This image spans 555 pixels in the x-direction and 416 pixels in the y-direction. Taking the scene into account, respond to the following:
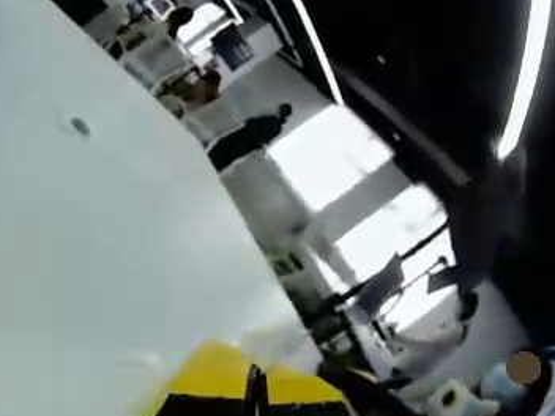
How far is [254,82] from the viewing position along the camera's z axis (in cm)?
639.6

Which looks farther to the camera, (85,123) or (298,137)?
(298,137)

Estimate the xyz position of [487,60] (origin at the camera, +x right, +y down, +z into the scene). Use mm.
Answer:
(1812, -1244, 2228)

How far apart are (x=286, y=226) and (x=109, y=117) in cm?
128.3

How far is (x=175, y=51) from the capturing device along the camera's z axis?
2365mm

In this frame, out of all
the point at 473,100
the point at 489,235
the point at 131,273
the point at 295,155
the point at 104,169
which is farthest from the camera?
the point at 295,155

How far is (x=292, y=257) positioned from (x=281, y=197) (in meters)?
0.923

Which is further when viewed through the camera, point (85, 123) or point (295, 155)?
point (295, 155)

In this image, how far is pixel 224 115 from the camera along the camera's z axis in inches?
115.40

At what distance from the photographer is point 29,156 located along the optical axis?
29.2 centimetres

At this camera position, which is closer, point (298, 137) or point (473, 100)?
point (473, 100)

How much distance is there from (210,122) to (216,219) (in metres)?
2.324

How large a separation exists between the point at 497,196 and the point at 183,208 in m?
0.910

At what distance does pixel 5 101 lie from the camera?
0.950 ft

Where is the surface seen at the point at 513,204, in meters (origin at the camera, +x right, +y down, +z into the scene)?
(0.817, -0.014, 0.945)

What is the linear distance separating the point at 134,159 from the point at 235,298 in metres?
0.319

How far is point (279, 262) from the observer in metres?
2.545

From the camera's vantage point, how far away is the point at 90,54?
698mm

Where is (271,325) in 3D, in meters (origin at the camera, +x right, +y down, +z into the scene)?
(-0.010, 0.245, 0.667)

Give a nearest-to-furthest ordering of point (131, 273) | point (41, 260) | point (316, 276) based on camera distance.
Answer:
point (41, 260) < point (131, 273) < point (316, 276)

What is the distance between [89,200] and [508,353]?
16.337ft

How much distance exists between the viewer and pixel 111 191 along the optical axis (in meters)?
0.427

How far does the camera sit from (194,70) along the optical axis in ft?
11.219
